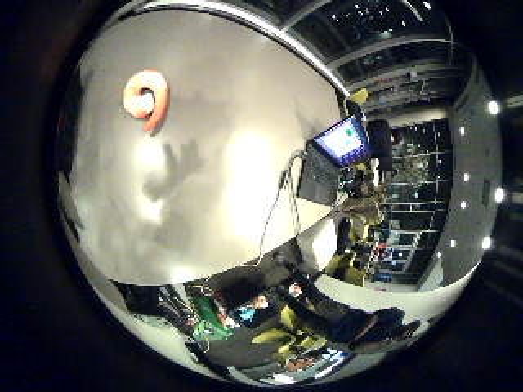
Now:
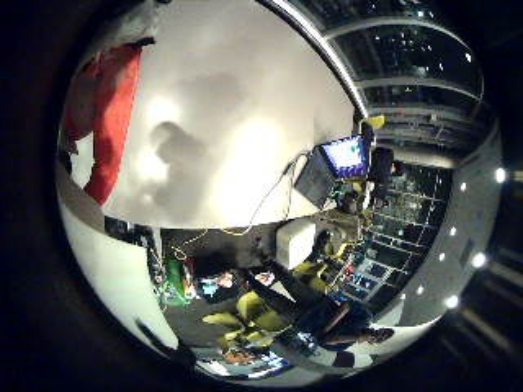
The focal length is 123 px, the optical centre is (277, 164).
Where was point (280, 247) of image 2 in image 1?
[305, 251]
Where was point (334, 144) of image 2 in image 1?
[327, 134]
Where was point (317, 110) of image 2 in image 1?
[297, 103]
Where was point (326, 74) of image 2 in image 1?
[296, 65]
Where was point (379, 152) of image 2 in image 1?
[375, 126]
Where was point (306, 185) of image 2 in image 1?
[310, 188]
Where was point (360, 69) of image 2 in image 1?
[327, 51]
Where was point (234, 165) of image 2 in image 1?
[218, 199]
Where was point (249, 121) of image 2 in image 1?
[219, 142]
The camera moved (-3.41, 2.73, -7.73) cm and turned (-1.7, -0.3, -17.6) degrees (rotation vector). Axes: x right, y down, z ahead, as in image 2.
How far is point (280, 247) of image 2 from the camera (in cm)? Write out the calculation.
Match in image 1: (305, 251)
Lens distortion: too large to triangulate
Depth by eye ≈ 138.2 cm
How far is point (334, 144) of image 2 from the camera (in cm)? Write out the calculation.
Match in image 1: (327, 134)
Lens distortion: small
Without the rotation = (327, 134) rotated by (1.7, 0.3, 17.6) degrees = (335, 147)
Disparity in y = 147 - 144 = 3 px, too small to triangulate
Depth by eye ≈ 56.9 cm
